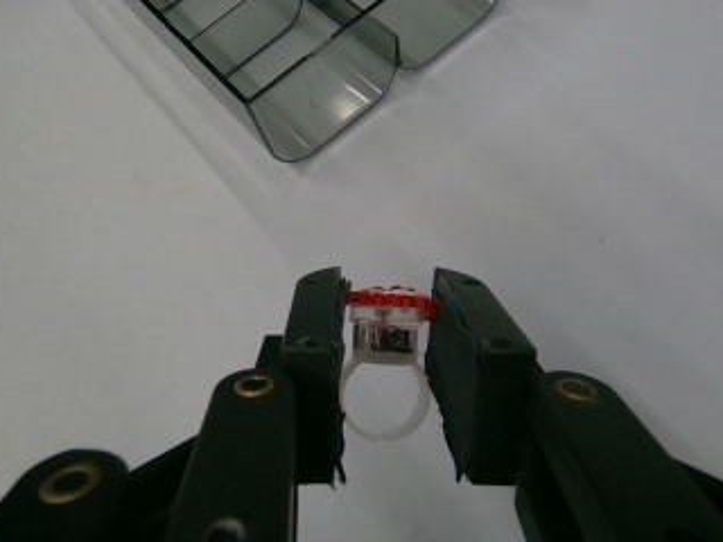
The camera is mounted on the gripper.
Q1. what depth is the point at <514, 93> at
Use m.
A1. About 0.192 m.

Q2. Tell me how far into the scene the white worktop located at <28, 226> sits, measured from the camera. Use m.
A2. About 0.201 m.

